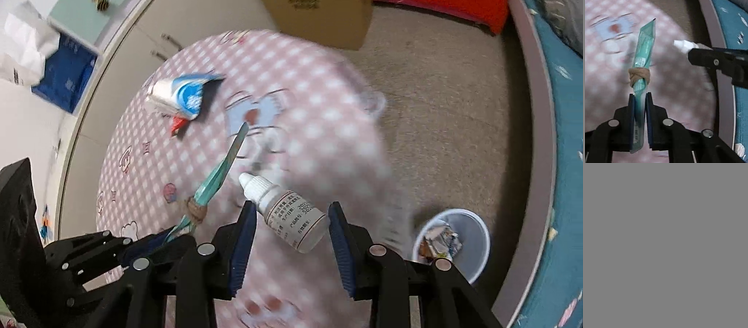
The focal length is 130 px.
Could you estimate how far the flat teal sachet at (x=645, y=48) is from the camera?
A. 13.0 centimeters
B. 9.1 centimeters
A
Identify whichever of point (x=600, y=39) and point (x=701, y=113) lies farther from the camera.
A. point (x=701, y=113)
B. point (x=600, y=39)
A
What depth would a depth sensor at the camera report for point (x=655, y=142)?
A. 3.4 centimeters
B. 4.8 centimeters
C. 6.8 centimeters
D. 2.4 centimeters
C
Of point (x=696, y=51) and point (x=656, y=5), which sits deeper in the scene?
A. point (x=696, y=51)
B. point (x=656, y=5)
B
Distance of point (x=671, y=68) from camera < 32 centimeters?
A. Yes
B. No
A
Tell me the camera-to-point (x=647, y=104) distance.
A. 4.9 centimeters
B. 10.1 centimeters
B
